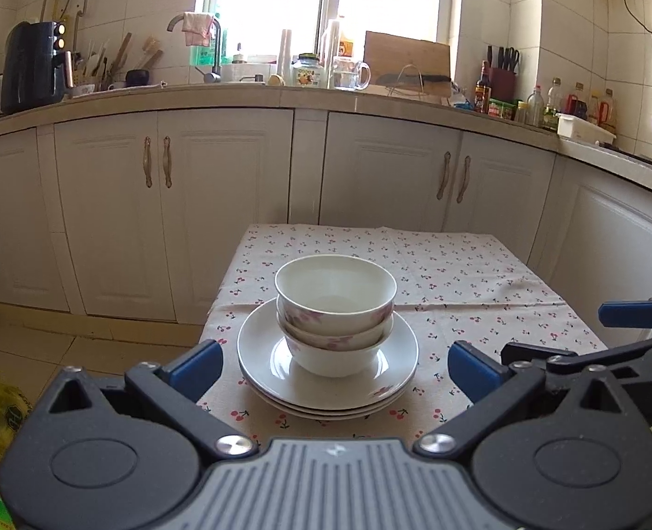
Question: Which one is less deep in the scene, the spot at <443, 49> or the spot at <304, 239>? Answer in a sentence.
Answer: It looks like the spot at <304, 239> is nearer.

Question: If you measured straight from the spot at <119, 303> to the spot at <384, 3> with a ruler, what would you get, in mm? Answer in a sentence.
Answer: They're about 1562 mm apart.

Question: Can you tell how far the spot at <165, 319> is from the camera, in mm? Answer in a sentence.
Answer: That's 1066 mm.

